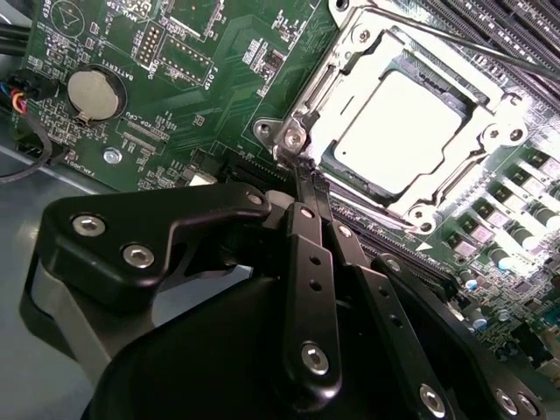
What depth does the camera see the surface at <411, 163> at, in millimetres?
149
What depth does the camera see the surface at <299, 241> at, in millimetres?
97
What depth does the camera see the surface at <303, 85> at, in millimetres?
140
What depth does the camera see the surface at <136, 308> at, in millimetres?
69
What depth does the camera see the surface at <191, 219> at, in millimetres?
89
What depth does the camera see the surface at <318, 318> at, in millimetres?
73
